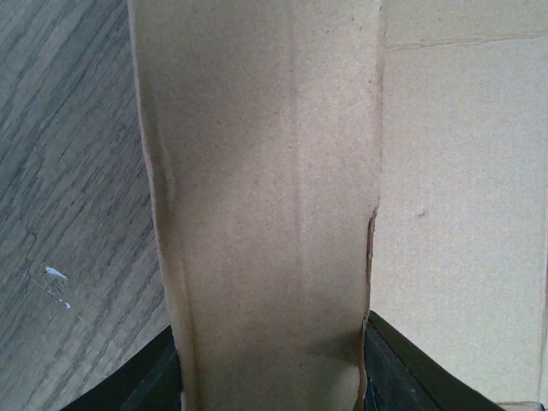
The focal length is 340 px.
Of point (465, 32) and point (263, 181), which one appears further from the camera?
point (465, 32)

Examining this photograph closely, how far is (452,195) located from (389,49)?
72mm

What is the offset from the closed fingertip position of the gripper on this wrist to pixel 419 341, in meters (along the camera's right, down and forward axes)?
(0.069, 0.030, 0.067)

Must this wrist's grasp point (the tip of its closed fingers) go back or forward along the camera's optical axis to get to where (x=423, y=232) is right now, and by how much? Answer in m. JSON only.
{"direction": "forward", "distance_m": 0.061}

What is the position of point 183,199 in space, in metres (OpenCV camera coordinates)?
(-0.019, -0.002, 0.067)

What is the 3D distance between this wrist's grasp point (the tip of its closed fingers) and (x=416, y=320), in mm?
96

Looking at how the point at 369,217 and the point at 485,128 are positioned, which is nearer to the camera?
the point at 369,217

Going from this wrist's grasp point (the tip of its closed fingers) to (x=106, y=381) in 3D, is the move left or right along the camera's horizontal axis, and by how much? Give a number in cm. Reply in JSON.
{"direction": "left", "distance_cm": 3.0}

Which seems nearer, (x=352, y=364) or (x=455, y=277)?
(x=352, y=364)

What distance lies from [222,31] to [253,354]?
0.218 feet

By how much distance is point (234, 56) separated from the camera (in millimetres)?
64

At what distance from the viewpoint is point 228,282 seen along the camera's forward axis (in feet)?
0.229

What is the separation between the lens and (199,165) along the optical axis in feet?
0.216

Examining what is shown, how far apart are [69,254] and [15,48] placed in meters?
0.099

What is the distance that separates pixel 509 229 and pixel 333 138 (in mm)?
132

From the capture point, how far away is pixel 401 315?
6.34 inches

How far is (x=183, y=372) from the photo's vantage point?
0.073 m

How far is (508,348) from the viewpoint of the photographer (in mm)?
161

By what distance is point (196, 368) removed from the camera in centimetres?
7.2

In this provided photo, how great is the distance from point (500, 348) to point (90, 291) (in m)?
0.204

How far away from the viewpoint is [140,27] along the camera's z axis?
6.2 centimetres

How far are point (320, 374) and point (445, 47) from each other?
14.3cm

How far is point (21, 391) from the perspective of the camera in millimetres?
174

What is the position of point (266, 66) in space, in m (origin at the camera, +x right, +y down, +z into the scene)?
(-0.002, -0.027, 0.064)

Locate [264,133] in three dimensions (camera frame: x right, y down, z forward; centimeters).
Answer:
(-0.3, -1.5, 6.6)
